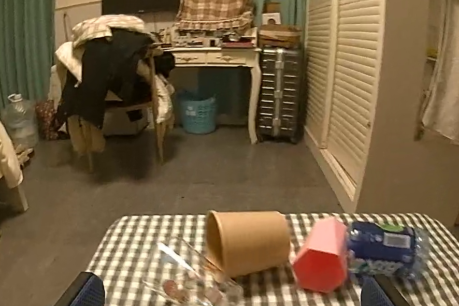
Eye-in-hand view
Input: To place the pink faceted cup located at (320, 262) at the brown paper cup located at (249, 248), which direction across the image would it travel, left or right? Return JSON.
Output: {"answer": "left"}
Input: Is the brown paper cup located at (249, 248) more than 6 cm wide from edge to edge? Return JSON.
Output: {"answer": true}
